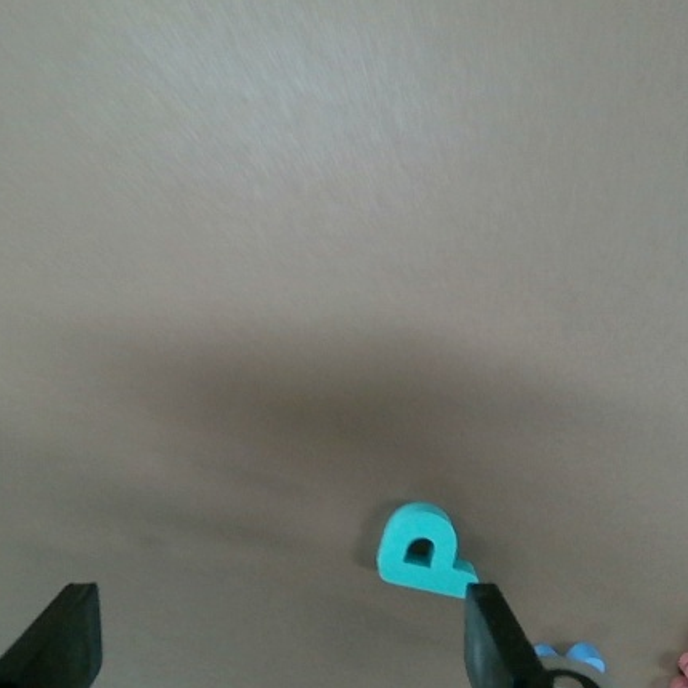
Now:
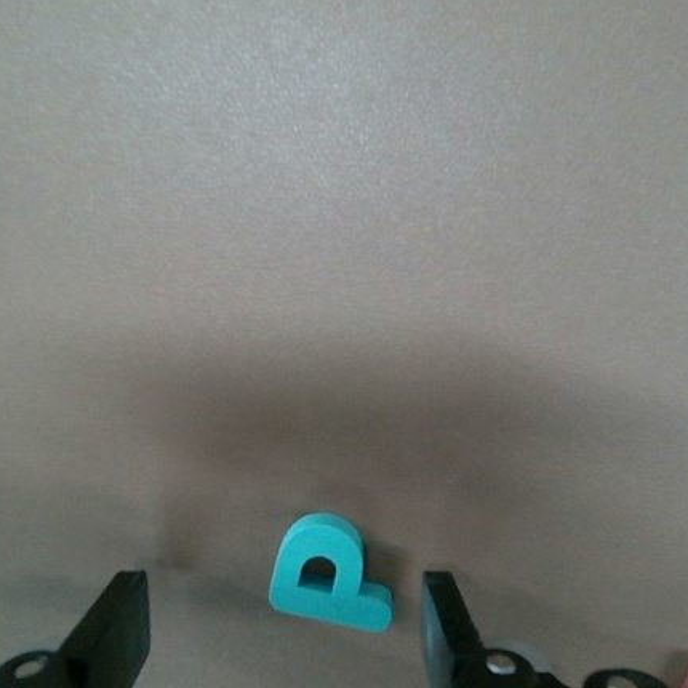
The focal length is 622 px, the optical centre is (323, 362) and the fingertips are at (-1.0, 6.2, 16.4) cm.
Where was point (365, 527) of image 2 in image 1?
[456, 514]
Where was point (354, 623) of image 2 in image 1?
[450, 592]
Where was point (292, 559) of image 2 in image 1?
[397, 540]
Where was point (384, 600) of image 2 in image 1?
[473, 574]
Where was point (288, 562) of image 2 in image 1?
[394, 542]
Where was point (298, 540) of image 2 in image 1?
[402, 524]
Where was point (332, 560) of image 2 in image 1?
[431, 541]
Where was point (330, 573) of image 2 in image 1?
[428, 551]
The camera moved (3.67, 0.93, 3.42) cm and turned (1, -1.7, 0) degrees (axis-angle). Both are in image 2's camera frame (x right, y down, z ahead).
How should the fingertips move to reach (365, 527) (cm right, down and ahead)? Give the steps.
In image 1: (456, 514)
Lens distortion: small
Without the rotation = (456, 514) rotated by (-1, 1.7, 0) degrees = (476, 527)
Disparity in x = 476 − 365 = 111 px
Pixels from centre = 476 − 323 = 153 px
Depth = (focal length × move right − pixels from centre × move ahead) / disparity = (622 × 3.67 − 153 × 3.42) / 111 = (2282.74 − 523.26) / 111 = 1759.48 / 111 = 15.9 cm
Right of the camera = (x − centre x) × depth / focal length = (365 − 323) × 15.9 / 622 = 1.1 cm
Down from the camera = (y − centre y) × depth / focal length = (527 − 362) × 15.9 / 622 = 4.2 cm
From the fingertips = (right, down, depth) − fingertips = (1.1, 4.2, 15.9) − (-1.0, 6.2, 16.4) = (2.1, -2.0, -0.5) cm
Between the fingers? no
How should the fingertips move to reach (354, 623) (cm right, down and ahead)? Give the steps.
In image 1: (450, 592)
Lens distortion: small
Without the rotation = (450, 592) rotated by (-1, 1.7, 0) degrees = (470, 606)
Disparity in x = 470 − 354 = 116 px
Pixels from centre = 470 − 323 = 147 px
Depth = (focal length × move right − pixels from centre × move ahead) / disparity = (622 × 3.67 − 147 × 3.42) / 116 = (2282.74 − 502.74) / 116 = 1780 / 116 = 15.3 cm
Right of the camera = (x − centre x) × depth / focal length = (354 − 323) × 15.3 / 622 = 0.8 cm
Down from the camera = (y − centre y) × depth / focal length = (623 − 362) × 15.3 / 622 = 6.4 cm
From the fingertips = (right, down, depth) − fingertips = (0.8, 6.4, 15.3) − (-1.0, 6.2, 16.4) = (1.8, 0.2, -1.1) cm
Between the fingers? yes
